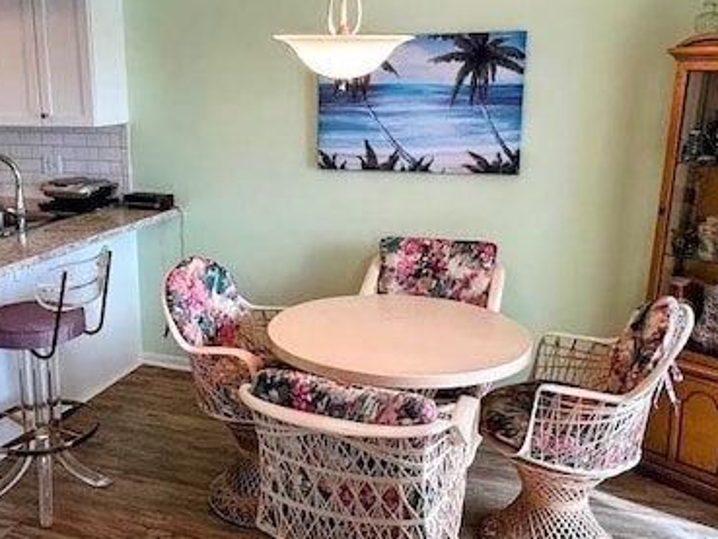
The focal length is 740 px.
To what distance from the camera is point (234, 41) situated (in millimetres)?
3846

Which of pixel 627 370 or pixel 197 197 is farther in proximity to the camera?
pixel 197 197

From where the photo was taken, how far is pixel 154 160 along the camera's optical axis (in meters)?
4.14

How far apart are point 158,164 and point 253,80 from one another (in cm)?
77

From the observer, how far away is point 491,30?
3478 millimetres

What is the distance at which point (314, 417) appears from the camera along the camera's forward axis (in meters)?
1.95

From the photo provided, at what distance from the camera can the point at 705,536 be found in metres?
3.02

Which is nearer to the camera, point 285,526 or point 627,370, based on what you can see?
point 285,526

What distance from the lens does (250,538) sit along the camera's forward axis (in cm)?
282

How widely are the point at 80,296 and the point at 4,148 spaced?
168 cm

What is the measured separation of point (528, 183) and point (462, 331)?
110 centimetres

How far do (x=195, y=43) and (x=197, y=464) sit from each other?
2200 mm

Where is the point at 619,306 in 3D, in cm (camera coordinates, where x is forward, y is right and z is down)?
(363, 119, 17)

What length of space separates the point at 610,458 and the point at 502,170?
146 centimetres

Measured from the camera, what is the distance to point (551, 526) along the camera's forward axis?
2749mm

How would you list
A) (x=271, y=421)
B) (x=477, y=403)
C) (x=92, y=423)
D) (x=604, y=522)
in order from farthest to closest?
1. (x=92, y=423)
2. (x=604, y=522)
3. (x=477, y=403)
4. (x=271, y=421)

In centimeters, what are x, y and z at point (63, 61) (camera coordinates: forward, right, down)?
(375, -158, -112)

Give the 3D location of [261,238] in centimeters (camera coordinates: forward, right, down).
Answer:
(405, -54, -17)

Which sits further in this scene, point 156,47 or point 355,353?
point 156,47

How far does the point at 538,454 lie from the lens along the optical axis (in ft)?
8.59

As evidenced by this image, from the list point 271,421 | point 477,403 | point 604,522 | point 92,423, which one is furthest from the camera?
point 92,423

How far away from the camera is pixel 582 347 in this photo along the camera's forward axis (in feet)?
11.7

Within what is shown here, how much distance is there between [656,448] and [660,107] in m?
1.48
